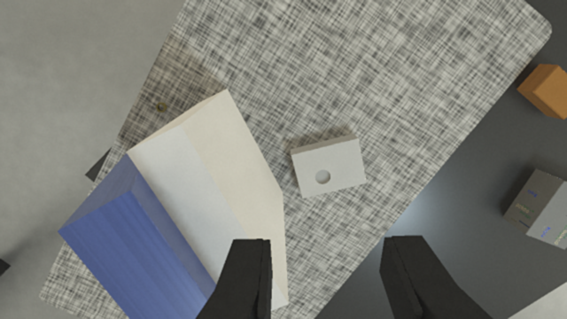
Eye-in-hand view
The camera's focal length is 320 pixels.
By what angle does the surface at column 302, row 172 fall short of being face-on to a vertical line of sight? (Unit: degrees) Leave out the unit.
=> 0
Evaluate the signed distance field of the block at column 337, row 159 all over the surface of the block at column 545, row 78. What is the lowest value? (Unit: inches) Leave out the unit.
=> 6.9
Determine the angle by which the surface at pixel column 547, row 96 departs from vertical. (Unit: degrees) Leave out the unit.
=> 89
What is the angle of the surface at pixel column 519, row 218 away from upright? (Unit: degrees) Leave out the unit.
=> 0
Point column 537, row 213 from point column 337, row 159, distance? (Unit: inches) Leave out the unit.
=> 9.0
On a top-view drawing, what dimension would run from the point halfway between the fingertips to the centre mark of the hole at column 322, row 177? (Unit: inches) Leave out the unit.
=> 3.1
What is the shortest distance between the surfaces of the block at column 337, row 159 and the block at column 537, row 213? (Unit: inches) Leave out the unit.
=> 7.3
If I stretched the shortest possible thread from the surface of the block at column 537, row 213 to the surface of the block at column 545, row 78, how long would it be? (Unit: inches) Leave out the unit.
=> 2.4
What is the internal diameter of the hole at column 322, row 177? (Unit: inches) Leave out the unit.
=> 0.7
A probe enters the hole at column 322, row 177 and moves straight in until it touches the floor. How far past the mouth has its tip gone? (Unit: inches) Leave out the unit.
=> 0.2
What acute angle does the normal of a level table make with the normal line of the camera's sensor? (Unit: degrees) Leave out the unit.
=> 19
